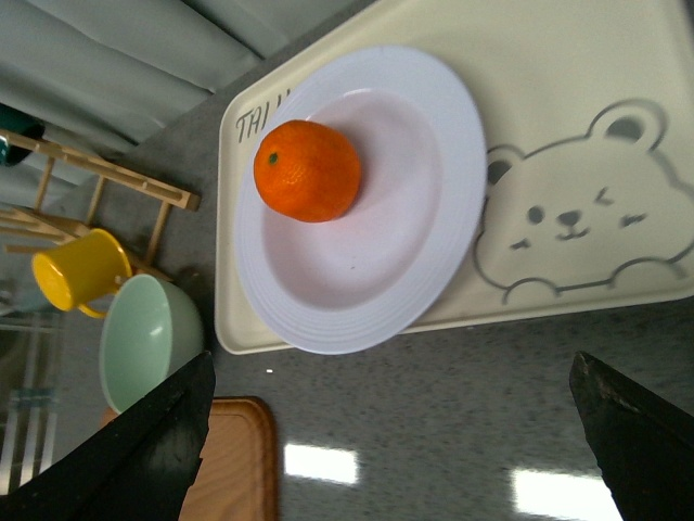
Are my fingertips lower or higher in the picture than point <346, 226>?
In the picture, the fingertips appear lower than point <346, 226>.
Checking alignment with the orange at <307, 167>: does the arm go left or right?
Left, I think.
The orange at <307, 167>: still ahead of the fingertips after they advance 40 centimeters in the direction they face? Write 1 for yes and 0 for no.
0
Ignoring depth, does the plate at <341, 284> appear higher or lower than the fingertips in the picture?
In the picture, the plate at <341, 284> appears higher than the fingertips.
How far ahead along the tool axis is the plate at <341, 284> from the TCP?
20.4 centimeters along the approach axis.
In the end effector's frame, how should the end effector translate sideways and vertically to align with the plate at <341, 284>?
Shift 1.4 centimeters left and 10.9 centimeters down.
